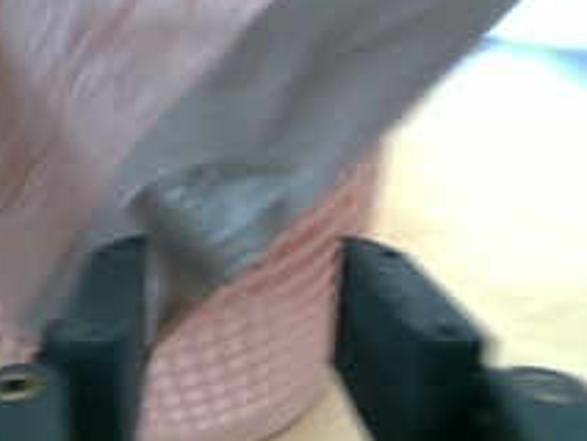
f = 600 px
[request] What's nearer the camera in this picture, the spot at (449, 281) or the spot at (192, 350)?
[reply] spot at (192, 350)
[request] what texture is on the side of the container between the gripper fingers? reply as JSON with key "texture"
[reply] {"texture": "woven-looking grid"}
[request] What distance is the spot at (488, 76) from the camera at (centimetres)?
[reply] 54.6
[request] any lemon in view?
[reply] No, no lemon.
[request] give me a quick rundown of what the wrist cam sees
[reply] Blurry close-up of two dark gripper fingers in front of a pink container with a grid-like side. A grey, slightly shiny strip runs diagonally across it, with pale pink crinkled material at the upper left. The right side is a bright, washed-out beige surface.
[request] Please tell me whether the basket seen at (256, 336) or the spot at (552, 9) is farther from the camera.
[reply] spot at (552, 9)
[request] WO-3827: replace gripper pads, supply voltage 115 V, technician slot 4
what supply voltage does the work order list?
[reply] The work order lists a supply voltage of 115 V.
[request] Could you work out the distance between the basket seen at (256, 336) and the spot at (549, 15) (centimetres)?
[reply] 179.6
